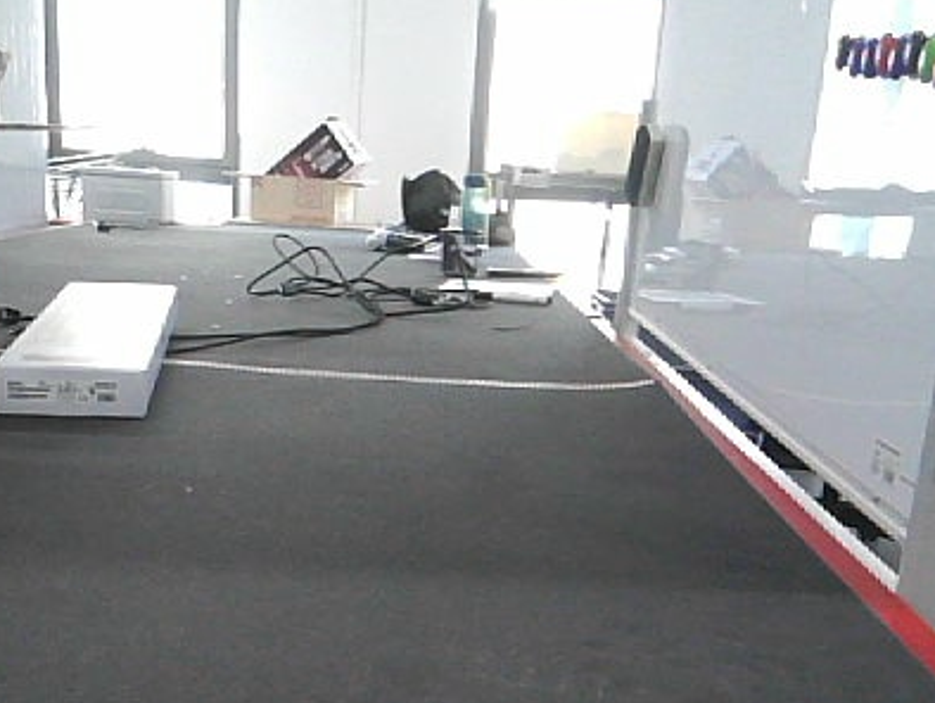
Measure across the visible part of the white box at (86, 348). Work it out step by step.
True size: about 14.4 cm
Opposite edges: (11, 347), (163, 351)
Apparent size = sqrt((163 - 11)^2 + (351 - 347)^2) = 152 px
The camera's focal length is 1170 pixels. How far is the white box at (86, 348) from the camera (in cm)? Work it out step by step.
Depth = focal length * true size / apparent size = 1170 * 14.4 / 152 = 110.8 cm
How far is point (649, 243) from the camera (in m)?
1.77
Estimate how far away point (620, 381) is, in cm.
137.6
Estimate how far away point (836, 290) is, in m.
0.96
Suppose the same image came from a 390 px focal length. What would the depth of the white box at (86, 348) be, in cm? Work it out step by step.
Depth = focal length * true size / apparent size = 390 * 14.4 / 152 = 36.9 cm
